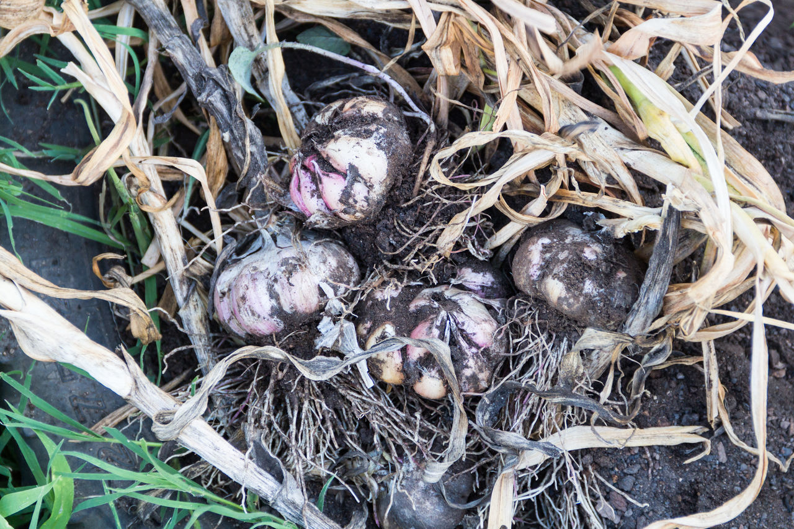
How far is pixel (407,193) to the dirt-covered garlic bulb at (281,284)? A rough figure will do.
61 mm
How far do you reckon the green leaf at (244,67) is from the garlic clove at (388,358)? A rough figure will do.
133 mm
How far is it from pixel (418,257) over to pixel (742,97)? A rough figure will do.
163 mm
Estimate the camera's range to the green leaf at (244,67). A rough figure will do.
294 mm
